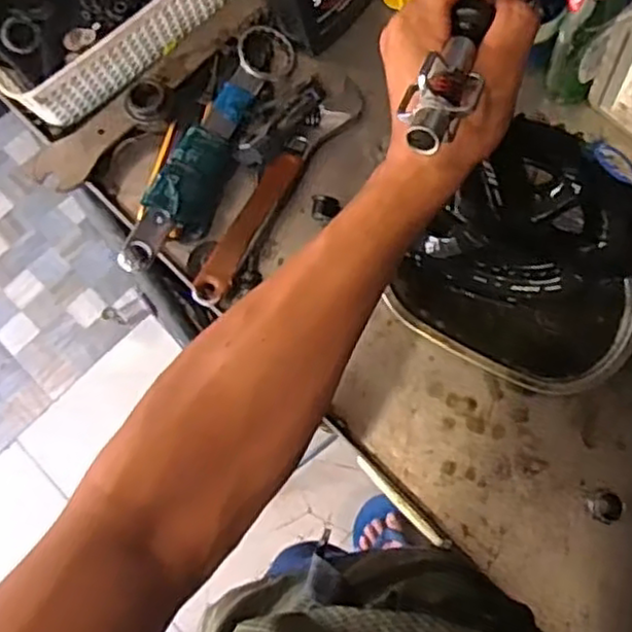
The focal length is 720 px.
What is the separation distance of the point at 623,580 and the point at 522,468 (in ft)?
0.36

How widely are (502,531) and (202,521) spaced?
0.28 m

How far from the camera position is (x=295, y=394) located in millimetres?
379

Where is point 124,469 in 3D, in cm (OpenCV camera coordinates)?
(-8.6, 7.0, 35.7)

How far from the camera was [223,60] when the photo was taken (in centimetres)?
65.8

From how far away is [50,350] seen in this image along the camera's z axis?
5.141 feet

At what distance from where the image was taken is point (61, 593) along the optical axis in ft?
1.02

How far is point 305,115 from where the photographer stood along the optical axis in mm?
624

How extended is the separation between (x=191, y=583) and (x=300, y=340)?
0.12m

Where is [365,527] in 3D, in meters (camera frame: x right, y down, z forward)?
(0.102, 0.386, 1.369)

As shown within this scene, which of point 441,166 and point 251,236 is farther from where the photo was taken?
point 251,236

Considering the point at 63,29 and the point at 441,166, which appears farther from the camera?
the point at 63,29

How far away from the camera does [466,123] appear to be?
367mm

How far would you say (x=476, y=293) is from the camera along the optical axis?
577mm

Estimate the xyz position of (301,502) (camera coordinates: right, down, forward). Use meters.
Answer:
(-0.018, 0.349, 1.417)

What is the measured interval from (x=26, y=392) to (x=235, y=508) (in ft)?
4.23

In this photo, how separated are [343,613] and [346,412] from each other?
0.18 m

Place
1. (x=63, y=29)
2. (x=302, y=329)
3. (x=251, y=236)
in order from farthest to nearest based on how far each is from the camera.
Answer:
1. (x=63, y=29)
2. (x=251, y=236)
3. (x=302, y=329)

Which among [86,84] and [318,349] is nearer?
[318,349]

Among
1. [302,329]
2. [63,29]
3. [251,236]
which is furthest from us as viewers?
[63,29]

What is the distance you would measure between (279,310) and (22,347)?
1320 mm

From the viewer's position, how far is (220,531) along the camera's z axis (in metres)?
0.37

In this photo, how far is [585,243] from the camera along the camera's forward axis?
0.49 m
